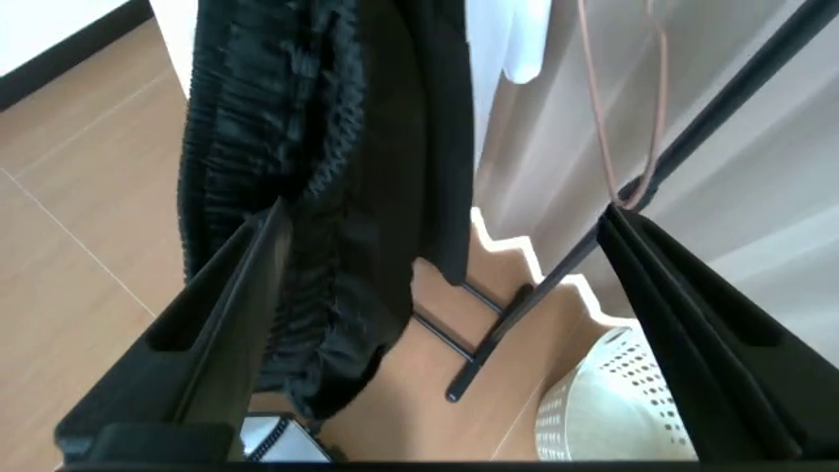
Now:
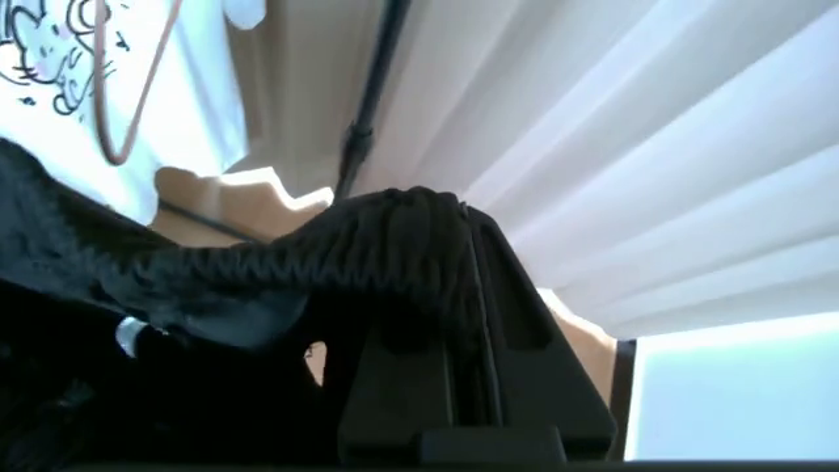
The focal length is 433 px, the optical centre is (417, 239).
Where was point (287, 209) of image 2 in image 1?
[485, 250]
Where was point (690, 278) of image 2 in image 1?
out of view
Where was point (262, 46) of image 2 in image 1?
[521, 99]
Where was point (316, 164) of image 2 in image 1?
[527, 213]
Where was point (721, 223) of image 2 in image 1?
out of view
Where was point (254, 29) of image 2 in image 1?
[521, 84]
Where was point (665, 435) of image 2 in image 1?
out of view
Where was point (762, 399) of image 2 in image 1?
out of view
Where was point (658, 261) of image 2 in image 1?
out of view
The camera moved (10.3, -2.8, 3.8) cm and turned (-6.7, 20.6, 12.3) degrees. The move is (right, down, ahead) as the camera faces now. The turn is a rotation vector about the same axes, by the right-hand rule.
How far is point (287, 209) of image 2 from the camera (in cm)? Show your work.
Match in image 1: (485, 250)
Lens distortion: small
Corrected for the turn = (485, 250) rotated by (6.7, -20.6, -12.3) degrees = (324, 201)
Parallax in x = 324 − 287 = 37 px
Pixels from centre = 324 − 417 = -93 px
Depth = (focal length × move right − pixels from centre × move ahead) / parallax = (433 × 10.3 − (-93) × 3.8) / 37 = (4459.9 − (-353.4)) / 37 = 4813.3 / 37 = 130.1 cm
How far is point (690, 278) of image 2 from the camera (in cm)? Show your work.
Match in image 1: out of view, so can't triangulate
Depth ≈ 101.2 cm
